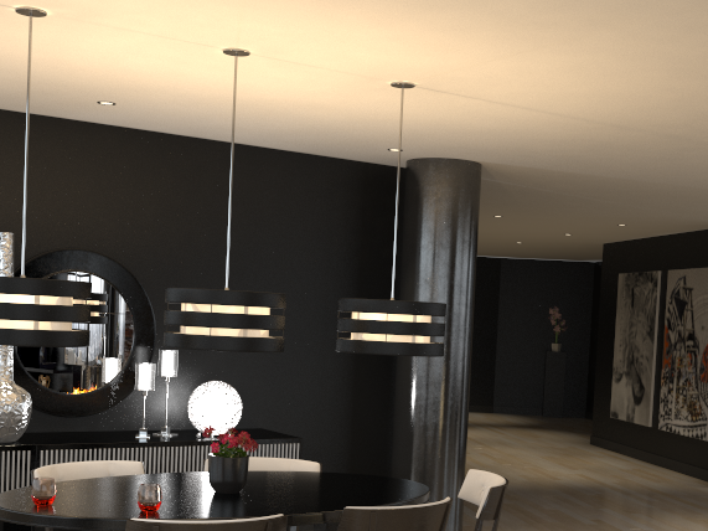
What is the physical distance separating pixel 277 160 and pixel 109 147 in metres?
1.21

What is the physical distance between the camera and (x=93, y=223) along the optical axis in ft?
23.3

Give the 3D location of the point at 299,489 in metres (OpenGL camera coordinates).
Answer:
(-0.26, -1.05, -5.07)

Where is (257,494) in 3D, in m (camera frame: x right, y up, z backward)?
(-0.44, -1.03, -4.88)

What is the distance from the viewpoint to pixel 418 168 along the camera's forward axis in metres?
7.90

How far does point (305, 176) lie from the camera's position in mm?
7948

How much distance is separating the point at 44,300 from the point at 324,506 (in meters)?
1.44

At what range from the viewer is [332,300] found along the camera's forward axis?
806cm

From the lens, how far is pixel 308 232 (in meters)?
7.95

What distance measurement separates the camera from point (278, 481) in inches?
207

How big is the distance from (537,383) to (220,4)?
51.0ft

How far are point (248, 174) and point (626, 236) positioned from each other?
23.3 feet

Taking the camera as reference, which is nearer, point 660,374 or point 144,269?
point 144,269

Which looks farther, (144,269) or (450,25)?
(144,269)

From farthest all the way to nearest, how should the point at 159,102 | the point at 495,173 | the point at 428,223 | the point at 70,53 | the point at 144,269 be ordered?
the point at 495,173 → the point at 428,223 → the point at 144,269 → the point at 159,102 → the point at 70,53

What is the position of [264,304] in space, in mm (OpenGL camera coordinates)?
(-384, -171, -4747)

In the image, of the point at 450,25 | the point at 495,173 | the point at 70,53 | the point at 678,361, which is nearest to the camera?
the point at 450,25

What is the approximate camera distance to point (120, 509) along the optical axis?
172 inches

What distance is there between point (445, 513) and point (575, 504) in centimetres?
526

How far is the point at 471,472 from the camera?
228 inches

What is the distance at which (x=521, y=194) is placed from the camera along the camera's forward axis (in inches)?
383

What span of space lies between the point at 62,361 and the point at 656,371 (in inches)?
319

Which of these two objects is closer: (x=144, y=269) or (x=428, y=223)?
(x=144, y=269)
